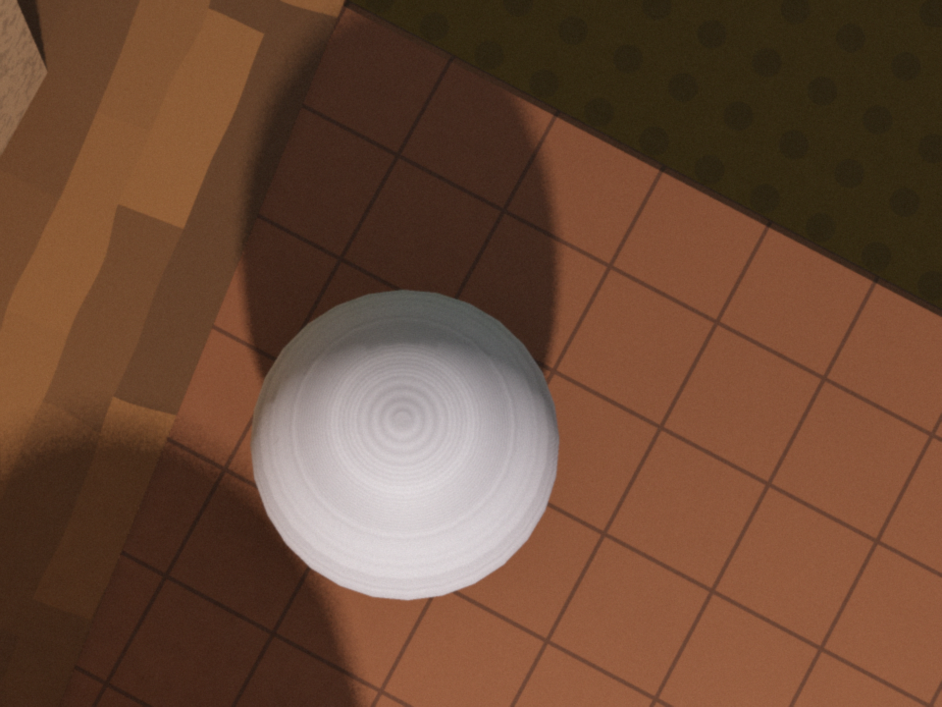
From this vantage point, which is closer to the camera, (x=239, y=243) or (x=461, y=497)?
(x=461, y=497)

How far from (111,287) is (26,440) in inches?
1.33

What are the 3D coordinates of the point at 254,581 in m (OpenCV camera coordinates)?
(-0.041, 0.043, 0.738)

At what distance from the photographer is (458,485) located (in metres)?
0.688

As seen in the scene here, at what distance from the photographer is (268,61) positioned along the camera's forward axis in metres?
0.755

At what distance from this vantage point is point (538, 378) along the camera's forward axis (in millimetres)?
706

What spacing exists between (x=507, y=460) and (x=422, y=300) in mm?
34

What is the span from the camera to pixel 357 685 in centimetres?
73.4

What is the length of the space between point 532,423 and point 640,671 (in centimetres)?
6.4

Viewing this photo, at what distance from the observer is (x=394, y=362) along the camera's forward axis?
0.690m

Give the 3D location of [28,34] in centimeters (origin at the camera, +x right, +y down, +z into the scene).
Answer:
(-8.3, -5.9, 72.5)

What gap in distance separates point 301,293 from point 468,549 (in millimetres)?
77

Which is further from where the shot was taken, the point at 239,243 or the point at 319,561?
the point at 239,243

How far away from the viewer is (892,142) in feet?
5.468

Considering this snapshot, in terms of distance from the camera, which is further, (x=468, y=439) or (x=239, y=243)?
(x=239, y=243)

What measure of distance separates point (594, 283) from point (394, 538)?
8.3 centimetres

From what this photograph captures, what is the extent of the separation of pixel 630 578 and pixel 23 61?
0.151 meters

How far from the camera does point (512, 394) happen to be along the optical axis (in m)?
0.696

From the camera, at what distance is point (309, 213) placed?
75.1 cm

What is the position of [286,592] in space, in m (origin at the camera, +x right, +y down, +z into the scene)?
(-0.035, 0.045, 0.738)

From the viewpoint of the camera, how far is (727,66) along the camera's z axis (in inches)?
65.85
